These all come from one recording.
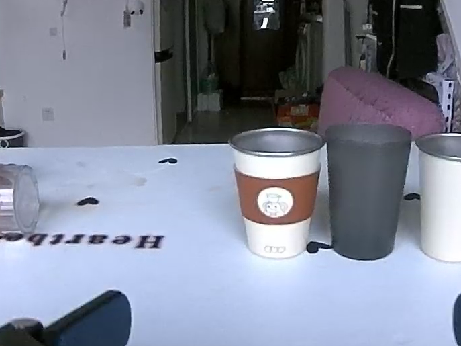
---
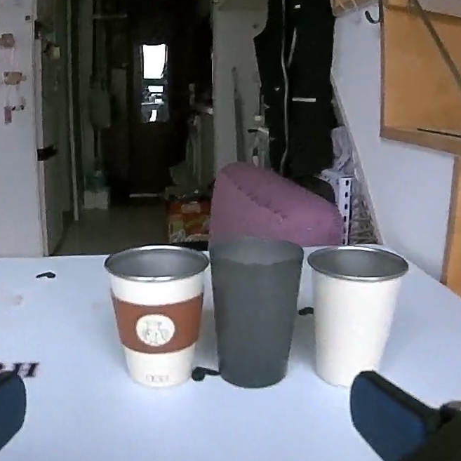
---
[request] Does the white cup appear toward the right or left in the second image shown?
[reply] Left.
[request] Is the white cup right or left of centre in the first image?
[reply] Right.
